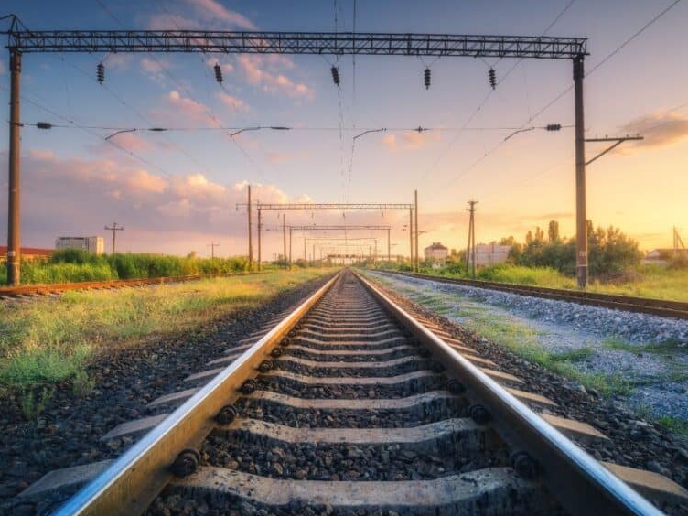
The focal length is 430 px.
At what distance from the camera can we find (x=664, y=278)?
83.9 ft

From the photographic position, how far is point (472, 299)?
13773 mm

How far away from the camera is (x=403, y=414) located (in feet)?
9.32

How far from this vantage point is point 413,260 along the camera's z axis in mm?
52475

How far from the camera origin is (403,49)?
54.6 ft

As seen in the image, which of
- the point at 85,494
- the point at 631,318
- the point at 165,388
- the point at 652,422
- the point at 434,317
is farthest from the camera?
the point at 434,317

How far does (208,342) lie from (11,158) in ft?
42.2

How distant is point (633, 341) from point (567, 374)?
2.59 metres

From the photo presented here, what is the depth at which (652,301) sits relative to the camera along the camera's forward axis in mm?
9682

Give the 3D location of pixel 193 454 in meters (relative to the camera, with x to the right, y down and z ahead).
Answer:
(-0.68, 0.89, 1.99)

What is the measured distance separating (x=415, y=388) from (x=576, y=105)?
632 inches

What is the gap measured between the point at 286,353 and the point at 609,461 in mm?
3098

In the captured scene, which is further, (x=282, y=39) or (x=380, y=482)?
(x=282, y=39)

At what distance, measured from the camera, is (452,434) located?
231cm

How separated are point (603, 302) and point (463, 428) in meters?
9.12

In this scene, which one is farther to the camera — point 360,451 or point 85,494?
point 360,451

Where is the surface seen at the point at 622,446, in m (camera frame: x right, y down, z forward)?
(1.63, 1.10, 2.51)

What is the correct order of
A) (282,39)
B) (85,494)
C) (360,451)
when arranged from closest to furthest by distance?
1. (85,494)
2. (360,451)
3. (282,39)

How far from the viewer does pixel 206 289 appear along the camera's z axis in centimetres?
1450

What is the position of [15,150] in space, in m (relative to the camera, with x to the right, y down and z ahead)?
(-10.72, -3.52, 14.09)

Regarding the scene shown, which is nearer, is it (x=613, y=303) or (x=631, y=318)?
(x=631, y=318)

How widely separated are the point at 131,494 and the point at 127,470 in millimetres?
115

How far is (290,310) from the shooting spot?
8.32m
